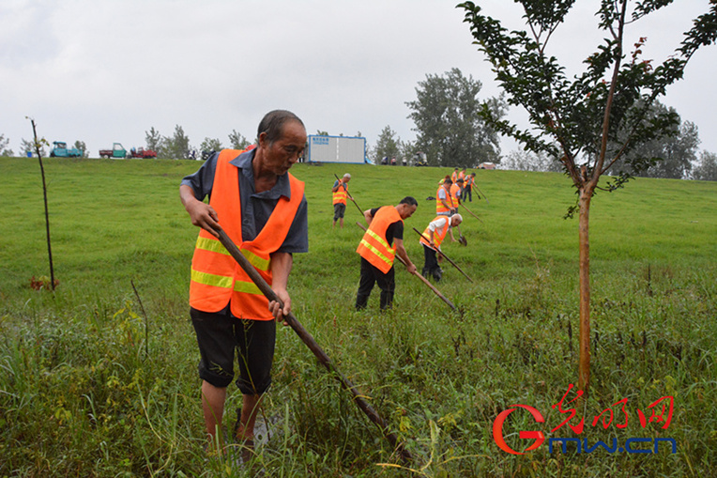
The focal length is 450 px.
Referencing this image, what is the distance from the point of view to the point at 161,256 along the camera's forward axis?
9.84 metres

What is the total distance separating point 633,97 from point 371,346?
8.66 feet

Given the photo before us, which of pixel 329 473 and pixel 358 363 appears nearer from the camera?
pixel 329 473

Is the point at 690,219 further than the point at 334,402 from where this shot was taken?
Yes

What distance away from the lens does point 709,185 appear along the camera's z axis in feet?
113

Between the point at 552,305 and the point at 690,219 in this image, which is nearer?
the point at 552,305

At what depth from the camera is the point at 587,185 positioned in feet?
9.64

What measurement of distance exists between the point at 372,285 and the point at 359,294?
20cm

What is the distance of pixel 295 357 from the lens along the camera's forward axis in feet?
11.8

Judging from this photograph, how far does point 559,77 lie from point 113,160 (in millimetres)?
35408

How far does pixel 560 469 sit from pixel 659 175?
70.1 meters

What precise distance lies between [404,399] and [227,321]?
140cm

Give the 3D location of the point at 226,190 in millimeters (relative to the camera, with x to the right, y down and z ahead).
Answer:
(-707, -262, 2420)

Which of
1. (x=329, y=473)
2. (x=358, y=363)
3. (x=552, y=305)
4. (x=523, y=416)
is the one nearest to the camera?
(x=329, y=473)

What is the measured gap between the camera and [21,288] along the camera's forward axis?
24.6 ft

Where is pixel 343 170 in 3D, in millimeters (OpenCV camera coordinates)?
(-1029, -4847, 31922)

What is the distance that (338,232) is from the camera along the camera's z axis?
1226 centimetres

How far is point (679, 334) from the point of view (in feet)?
12.2

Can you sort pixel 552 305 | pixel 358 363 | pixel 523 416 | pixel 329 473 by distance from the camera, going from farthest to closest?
pixel 552 305 → pixel 358 363 → pixel 523 416 → pixel 329 473

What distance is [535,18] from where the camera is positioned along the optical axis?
3.08 metres

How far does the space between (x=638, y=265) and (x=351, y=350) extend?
26.8ft

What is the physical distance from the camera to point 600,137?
9.96 feet

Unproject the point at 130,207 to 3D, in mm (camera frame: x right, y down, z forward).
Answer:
(-8796, -1233, 17438)
